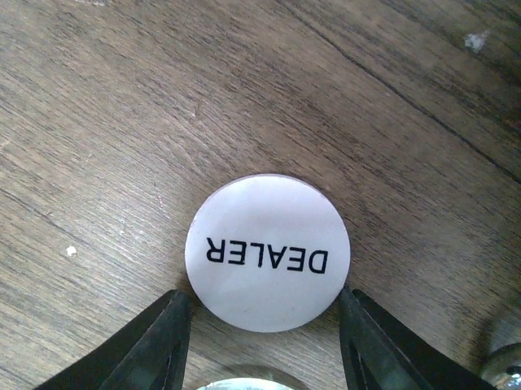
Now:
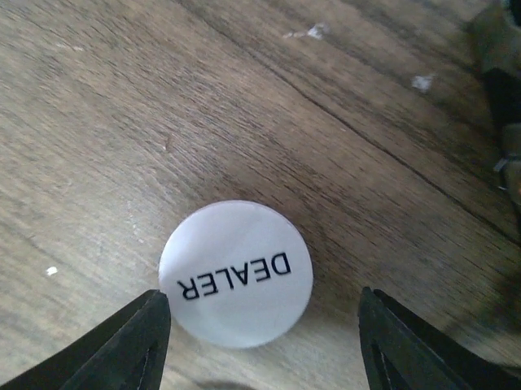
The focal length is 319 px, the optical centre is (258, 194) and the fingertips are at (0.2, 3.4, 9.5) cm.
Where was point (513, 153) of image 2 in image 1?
out of view
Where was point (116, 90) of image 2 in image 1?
[141, 51]
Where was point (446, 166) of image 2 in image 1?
[497, 133]
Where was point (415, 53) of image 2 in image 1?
[469, 8]
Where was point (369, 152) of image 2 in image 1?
[415, 118]
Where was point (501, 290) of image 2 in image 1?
out of view
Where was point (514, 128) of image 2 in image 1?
out of view
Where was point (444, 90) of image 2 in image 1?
[498, 50]
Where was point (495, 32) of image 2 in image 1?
out of view
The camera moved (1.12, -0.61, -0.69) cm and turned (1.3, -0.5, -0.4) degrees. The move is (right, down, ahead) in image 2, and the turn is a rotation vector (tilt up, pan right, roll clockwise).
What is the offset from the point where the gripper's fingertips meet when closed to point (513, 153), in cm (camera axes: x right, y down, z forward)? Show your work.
Match in image 1: out of view, so can't triangulate
Depth by eye: about 8.1 cm
Right of the camera = (x - centre x) * depth / focal length = (513 - 258) * 8.1 / 319 = 6.5 cm
Down from the camera = (y - centre y) * depth / focal length = (153 - 194) * 8.1 / 319 = -1.0 cm
From the fingertips = (right, down, depth) - fingertips = (6.5, -1.0, 8.1) - (0.2, 3.4, 9.5) = (6.3, -4.4, -1.4) cm
Is that point where the fingertips would close? no
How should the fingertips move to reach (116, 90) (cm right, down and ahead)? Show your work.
Match in image 1: (141, 51)
Lens distortion: small
With the camera's turn undone = (141, 51) rotated by (-1.3, 0.5, 0.4) degrees = (146, 59)
Disparity in y = 59 - 90 = -31 px
Pixels from centre = 59 - 194 = -135 px
Depth = (focal length * move down - pixels from centre * move ahead) / disparity = (319 * (-0.61) - (-135) * (-0.69)) / (-31) = (-194.59 - 93.15) / (-31) = -287.74 / (-31) = 9.3 cm
Right of the camera = (x - centre x) * depth / focal length = (116 - 258) * 9.3 / 319 = -4.1 cm
Down from the camera = (y - centre y) * depth / focal length = (90 - 194) * 9.3 / 319 = -3.0 cm
From the fingertips = (right, down, depth) - fingertips = (-4.1, -3.0, 9.3) - (0.2, 3.4, 9.5) = (-4.3, -6.4, -0.2) cm
Is that point where the fingertips would close? no
